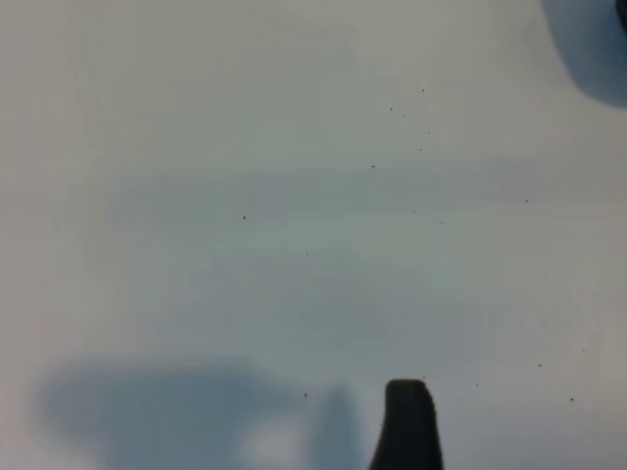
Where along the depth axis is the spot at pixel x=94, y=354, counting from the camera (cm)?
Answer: 32.5 cm
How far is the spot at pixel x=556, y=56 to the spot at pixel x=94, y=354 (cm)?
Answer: 37.0 cm
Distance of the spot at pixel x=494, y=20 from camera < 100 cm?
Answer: yes
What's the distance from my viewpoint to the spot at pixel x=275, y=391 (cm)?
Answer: 31.3 cm
